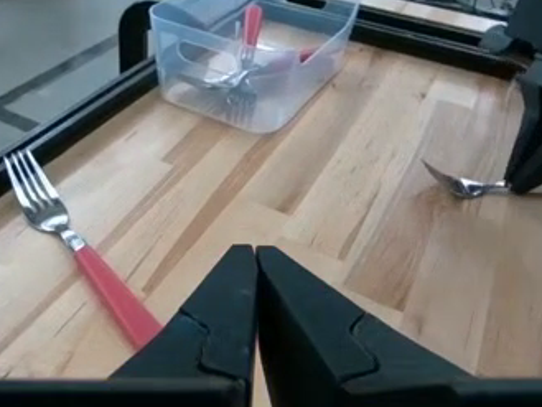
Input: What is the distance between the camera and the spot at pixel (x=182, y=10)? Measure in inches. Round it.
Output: 20 in from the camera.
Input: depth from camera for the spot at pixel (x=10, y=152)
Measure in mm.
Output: That's 369 mm.
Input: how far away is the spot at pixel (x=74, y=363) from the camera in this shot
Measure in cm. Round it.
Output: Looks like 27 cm.
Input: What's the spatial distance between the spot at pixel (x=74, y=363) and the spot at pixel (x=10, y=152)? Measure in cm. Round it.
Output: It's about 18 cm.
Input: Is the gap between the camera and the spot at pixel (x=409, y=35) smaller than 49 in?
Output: yes
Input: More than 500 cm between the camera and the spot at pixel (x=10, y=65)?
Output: no
